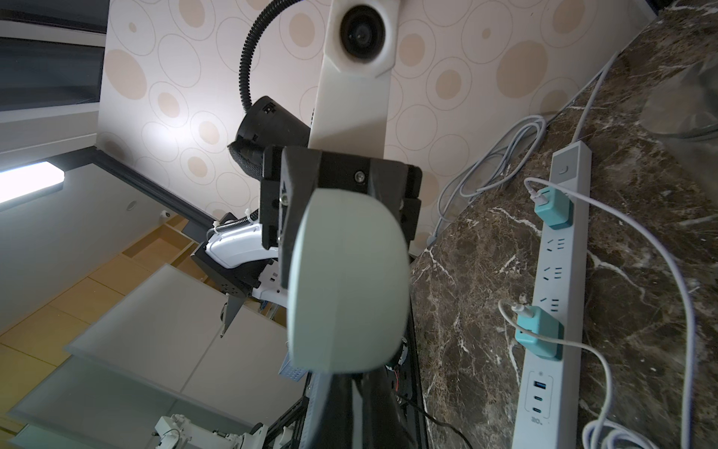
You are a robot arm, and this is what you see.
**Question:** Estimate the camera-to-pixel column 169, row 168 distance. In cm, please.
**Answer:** 74.3 cm.

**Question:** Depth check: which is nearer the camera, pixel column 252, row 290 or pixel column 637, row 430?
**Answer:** Pixel column 637, row 430.

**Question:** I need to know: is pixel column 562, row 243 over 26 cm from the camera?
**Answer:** Yes.

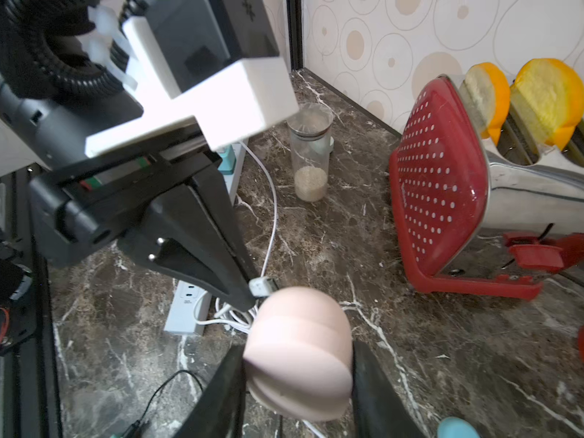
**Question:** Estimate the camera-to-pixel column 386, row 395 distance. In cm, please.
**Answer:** 6.6 cm.

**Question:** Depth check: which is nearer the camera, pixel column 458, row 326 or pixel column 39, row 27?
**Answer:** Pixel column 39, row 27.

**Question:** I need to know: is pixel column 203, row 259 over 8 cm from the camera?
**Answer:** Yes.

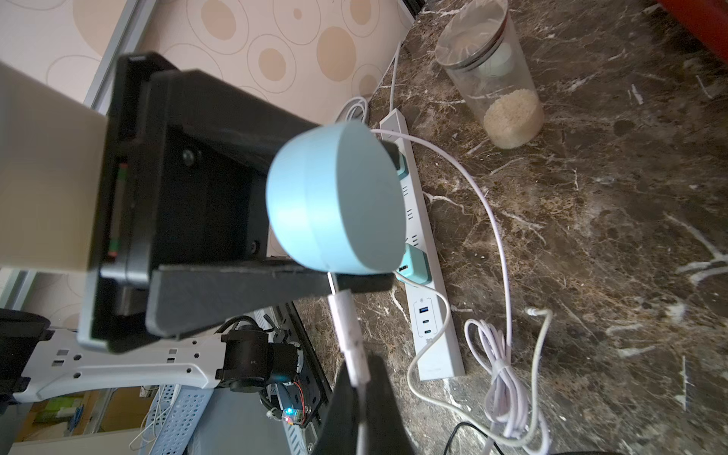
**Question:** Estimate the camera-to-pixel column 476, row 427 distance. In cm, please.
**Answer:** 26.3 cm.

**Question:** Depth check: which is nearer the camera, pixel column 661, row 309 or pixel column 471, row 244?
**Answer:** Pixel column 661, row 309.

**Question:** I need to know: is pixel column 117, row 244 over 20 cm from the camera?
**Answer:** No.

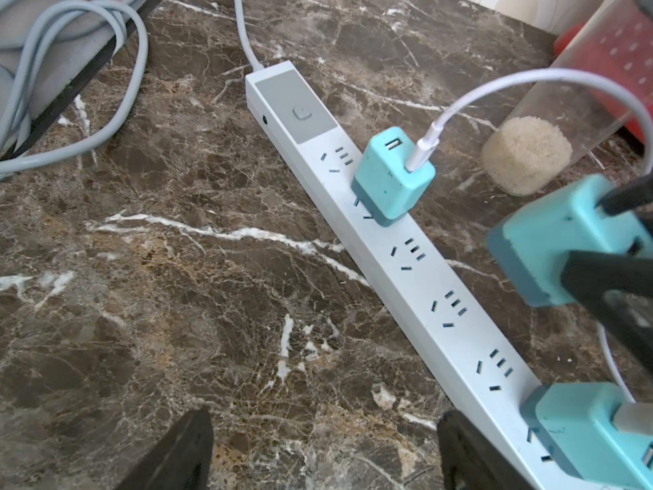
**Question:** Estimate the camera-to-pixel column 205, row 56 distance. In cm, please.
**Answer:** 29.3 cm.

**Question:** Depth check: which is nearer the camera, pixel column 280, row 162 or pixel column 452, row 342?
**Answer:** Pixel column 452, row 342.

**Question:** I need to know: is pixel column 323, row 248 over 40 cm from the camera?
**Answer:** No.

